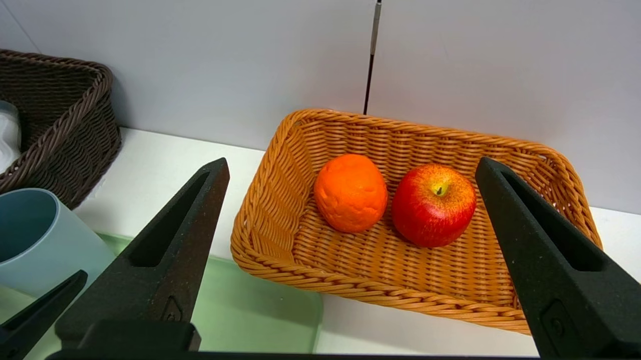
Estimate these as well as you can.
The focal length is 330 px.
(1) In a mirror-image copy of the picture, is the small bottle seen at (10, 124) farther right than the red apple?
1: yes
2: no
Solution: 1
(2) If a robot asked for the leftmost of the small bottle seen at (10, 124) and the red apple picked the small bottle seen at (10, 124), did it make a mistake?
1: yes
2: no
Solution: 2
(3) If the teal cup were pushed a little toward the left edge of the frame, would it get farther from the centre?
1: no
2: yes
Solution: 2
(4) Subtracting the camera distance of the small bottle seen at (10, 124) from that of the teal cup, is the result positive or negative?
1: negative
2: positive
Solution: 1
